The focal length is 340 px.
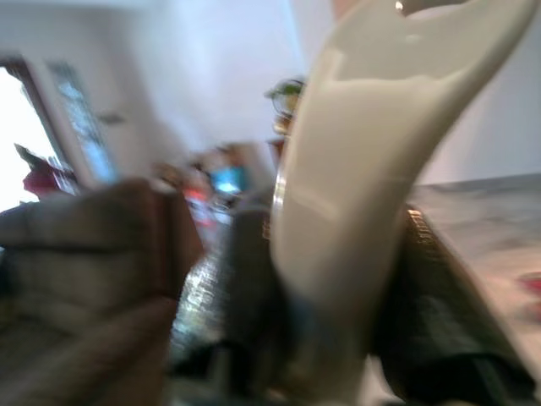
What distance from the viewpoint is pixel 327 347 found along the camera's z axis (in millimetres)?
65

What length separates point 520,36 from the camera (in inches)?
2.64

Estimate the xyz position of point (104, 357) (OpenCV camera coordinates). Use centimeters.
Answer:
(-44.7, 42.7, 91.6)

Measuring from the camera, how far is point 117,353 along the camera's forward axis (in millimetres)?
931

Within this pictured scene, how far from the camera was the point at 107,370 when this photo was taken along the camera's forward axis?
2.975 ft

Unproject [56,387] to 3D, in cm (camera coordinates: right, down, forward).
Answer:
(-53.5, 47.2, 85.4)

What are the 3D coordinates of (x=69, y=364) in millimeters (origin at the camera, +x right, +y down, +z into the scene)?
(-531, 440, 902)

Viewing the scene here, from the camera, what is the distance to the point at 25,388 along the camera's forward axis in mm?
869

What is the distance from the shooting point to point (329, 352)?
0.214 feet

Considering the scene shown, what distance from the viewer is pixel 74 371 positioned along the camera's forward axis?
884 millimetres

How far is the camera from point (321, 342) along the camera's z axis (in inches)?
2.54

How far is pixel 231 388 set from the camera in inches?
2.86
